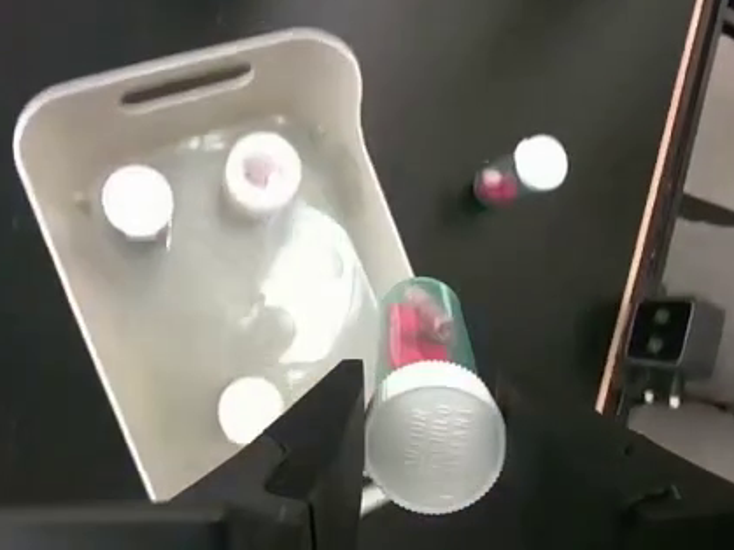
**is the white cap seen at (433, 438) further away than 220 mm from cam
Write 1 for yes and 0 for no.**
0

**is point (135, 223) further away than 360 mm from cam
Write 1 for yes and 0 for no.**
0

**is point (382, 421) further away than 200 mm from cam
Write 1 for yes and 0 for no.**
0

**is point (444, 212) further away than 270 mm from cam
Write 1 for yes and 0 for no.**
1

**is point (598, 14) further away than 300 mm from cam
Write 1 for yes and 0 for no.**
1

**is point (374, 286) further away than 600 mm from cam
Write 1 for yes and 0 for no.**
0

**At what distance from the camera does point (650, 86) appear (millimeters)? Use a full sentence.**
Point (650, 86) lies at roughly 385 mm from the camera.

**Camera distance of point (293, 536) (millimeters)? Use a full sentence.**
From the viewpoint of this photo, point (293, 536) is 49 mm away.

